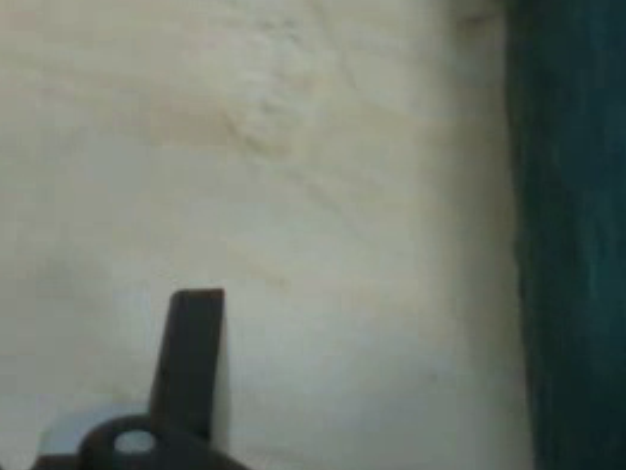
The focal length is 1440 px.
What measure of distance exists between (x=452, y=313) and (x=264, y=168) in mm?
40

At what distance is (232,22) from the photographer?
24.9cm

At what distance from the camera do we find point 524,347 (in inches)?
8.77

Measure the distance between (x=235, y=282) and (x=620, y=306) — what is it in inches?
2.62

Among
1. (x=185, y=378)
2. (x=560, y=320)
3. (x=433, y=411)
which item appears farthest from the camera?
(x=433, y=411)

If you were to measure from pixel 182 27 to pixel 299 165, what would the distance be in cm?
3.2

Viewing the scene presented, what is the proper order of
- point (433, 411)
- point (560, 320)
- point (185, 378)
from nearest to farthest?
point (185, 378) < point (560, 320) < point (433, 411)

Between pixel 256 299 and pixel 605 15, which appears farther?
pixel 256 299

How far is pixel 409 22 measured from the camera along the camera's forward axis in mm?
250

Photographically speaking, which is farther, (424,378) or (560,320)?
(424,378)

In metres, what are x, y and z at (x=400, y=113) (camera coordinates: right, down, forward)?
(0.015, -0.021, 0.248)

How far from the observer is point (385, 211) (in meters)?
0.245

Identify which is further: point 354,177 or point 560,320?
point 354,177

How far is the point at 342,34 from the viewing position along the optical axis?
0.819 ft

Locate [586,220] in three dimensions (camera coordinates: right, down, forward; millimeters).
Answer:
(40, -2, 210)

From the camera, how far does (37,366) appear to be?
23.9 cm

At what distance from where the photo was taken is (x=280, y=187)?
245 mm

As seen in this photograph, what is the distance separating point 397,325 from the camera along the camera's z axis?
0.794ft

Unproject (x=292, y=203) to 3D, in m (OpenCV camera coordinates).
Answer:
(-0.003, -0.005, 0.245)

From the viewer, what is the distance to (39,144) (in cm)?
24.5

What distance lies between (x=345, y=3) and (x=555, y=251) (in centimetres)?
6.5
